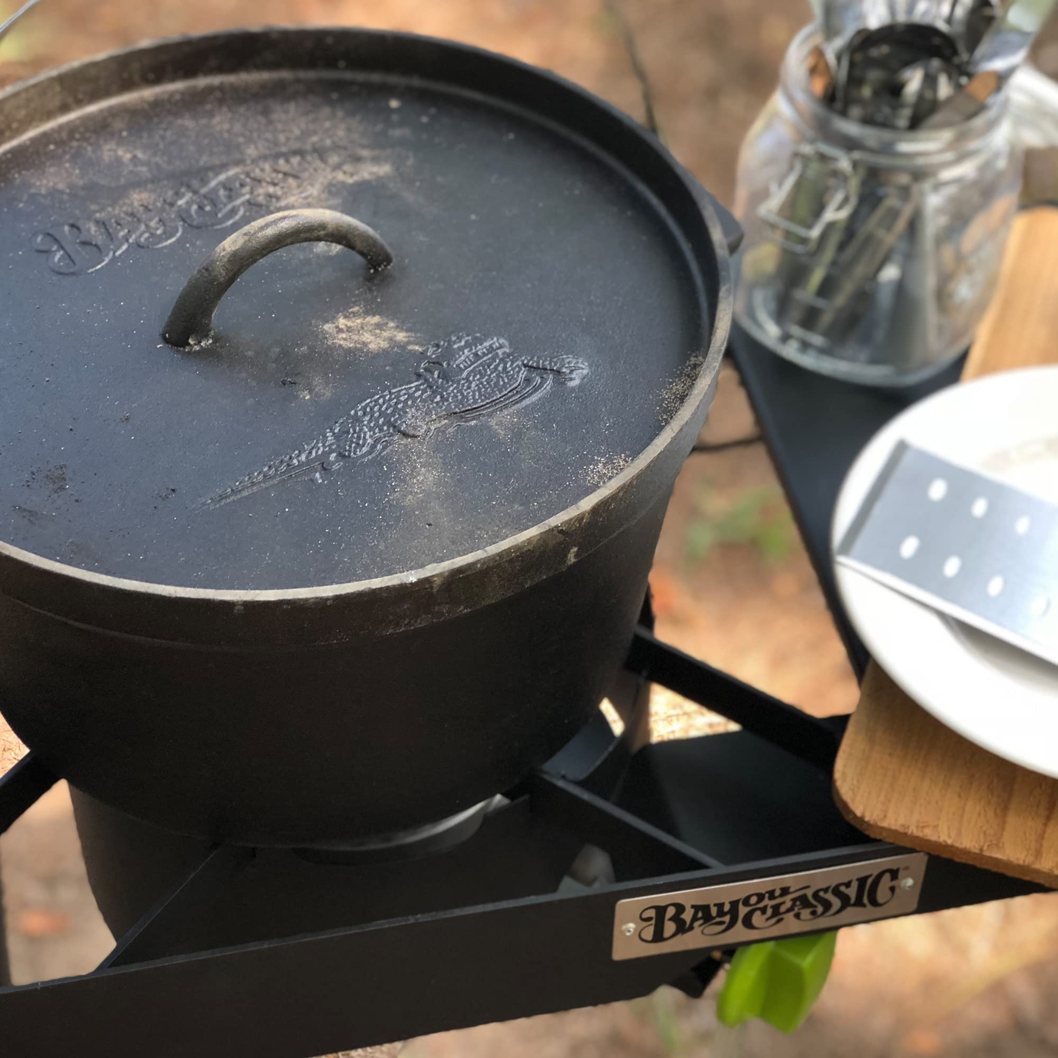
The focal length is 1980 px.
Q: Is the gap between the camera and the glass jar near (x=868, y=233) smaller than 1 metre?
a: Yes
b: No
A: a: Yes
Q: Report the depth value at the bayou classic nameplate near (x=768, y=908).
a: 0.728 metres
b: 1.123 metres
A: a: 0.728 metres
Q: What distance is the green plastic object near (x=775, y=981) from the camera at?
a: 1.647 metres
b: 7.365 metres
c: 0.779 metres
d: 3.482 metres
A: c: 0.779 metres
Q: what depth is pixel (x=941, y=165) at
a: 0.309 metres
b: 0.838 metres
c: 1.379 metres
d: 0.509 metres
A: b: 0.838 metres
Q: Estimate the camera's range to pixel (x=276, y=822).
a: 0.671 metres
b: 0.461 metres
c: 0.317 metres
d: 0.977 metres
A: a: 0.671 metres
